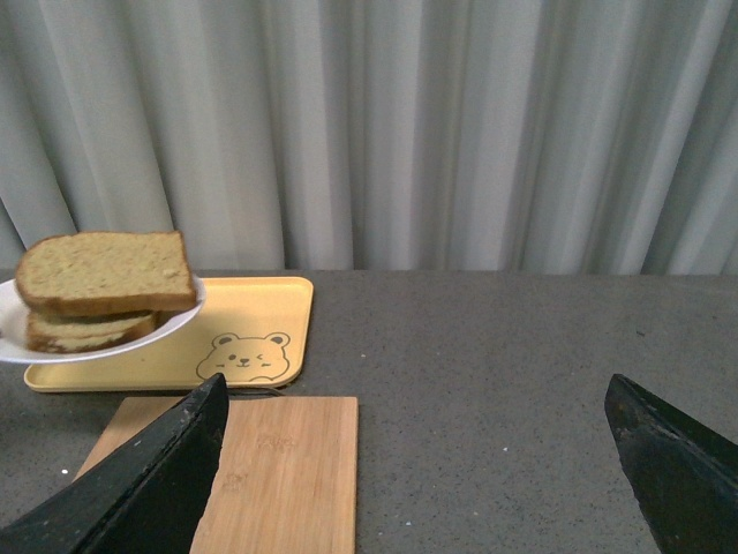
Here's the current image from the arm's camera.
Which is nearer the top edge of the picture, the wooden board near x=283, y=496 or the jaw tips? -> the jaw tips
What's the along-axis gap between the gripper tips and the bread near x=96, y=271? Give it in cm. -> 29.8 cm
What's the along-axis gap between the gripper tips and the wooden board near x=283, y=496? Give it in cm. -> 15.7 cm
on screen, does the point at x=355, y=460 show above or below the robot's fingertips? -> below
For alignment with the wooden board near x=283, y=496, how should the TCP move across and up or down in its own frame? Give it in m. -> 0.078 m to the left, 0.265 m down
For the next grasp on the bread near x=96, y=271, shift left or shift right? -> left
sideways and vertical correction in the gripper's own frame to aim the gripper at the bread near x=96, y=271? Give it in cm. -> 26.5 cm to the left, 13.5 cm down
